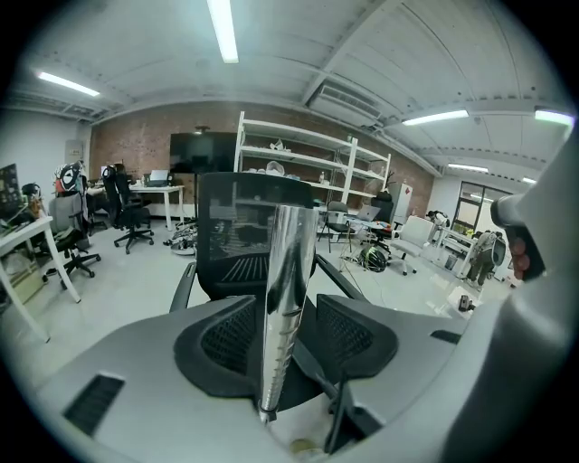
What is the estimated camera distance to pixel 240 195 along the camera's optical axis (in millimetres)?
530

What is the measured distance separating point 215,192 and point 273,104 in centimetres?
306.7

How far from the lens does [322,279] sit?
1.596 m

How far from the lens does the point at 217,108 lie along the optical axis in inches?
83.02

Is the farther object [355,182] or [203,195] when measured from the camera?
[355,182]

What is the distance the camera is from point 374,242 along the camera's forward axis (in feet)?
8.818

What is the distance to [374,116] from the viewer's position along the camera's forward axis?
6.786ft

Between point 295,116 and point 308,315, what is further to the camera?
point 295,116

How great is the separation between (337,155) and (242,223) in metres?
3.210

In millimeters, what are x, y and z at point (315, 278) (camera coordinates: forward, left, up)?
(1614, -332, -593)

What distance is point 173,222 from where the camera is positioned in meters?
2.445

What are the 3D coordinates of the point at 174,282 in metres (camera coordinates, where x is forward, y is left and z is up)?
(1.121, 1.169, -0.544)

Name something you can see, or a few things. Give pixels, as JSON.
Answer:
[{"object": "wand", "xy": [287, 271]}]

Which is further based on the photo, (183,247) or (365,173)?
(365,173)

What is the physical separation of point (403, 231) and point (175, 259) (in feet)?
12.012

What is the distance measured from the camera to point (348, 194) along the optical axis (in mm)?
3332

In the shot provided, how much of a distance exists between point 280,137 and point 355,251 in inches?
106.69

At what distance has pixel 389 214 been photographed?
2.578 m
